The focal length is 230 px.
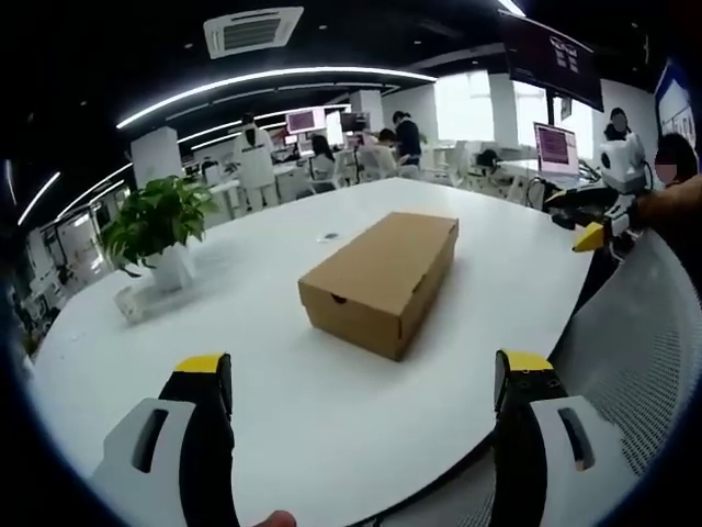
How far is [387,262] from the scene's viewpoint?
12.88 inches

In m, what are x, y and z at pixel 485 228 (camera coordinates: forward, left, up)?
(0.596, -0.356, 0.074)

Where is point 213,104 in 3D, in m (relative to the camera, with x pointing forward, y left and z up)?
(3.760, 3.438, 3.491)

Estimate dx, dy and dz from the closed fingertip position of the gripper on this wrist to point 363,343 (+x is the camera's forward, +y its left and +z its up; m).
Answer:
(0.176, -0.006, -0.069)

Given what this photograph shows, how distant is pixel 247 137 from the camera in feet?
7.602

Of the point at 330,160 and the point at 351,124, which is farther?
the point at 351,124

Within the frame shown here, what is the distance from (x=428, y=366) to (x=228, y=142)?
738.3 centimetres

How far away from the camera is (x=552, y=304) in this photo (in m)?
0.300

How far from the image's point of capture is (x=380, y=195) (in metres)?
1.008

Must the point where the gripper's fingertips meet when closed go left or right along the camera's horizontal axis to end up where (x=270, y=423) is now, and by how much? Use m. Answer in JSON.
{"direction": "left", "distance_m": 0.105}

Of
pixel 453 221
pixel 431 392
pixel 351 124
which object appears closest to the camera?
pixel 431 392

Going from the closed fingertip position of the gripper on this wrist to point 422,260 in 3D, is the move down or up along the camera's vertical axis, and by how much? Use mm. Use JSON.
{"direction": "up", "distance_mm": 42}

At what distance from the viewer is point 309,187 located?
283.4 centimetres

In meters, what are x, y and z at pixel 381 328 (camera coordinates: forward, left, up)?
(0.262, -0.024, -0.086)

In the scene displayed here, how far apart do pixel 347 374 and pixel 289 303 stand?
0.196 meters

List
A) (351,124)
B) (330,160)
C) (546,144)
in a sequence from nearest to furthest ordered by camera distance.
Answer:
(546,144), (330,160), (351,124)

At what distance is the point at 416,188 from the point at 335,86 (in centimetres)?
587.6

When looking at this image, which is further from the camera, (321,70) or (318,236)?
(321,70)

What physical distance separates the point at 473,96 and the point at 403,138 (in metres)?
2.889

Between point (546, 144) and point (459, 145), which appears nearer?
point (546, 144)

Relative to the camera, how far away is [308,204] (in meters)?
1.038

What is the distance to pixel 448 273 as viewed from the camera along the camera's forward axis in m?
0.435

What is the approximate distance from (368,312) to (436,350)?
0.116 m

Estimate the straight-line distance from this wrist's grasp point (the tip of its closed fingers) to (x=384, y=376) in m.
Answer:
0.174

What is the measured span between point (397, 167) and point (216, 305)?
3.217 meters

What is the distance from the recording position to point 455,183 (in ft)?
7.547

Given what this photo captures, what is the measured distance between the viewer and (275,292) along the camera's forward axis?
45.0 centimetres
